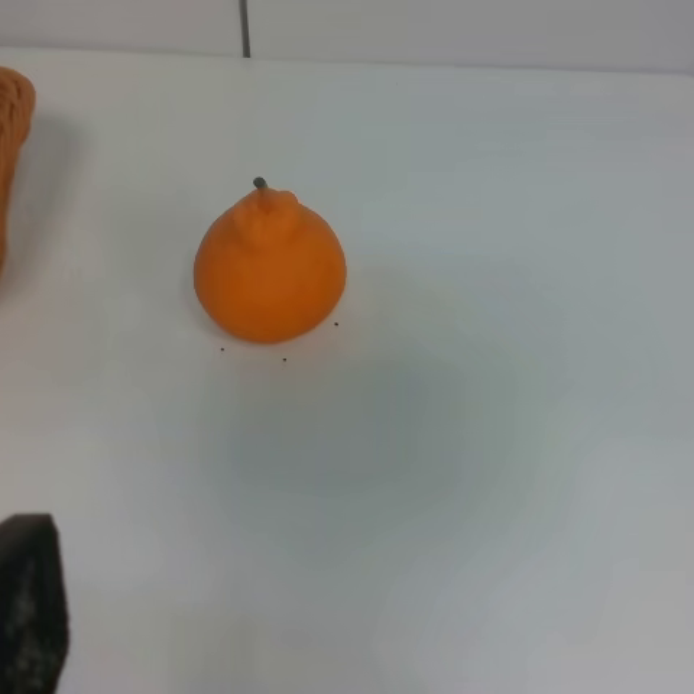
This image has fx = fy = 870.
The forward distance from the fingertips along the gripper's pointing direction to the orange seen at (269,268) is 32.9 centimetres.
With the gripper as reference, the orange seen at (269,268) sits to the left.
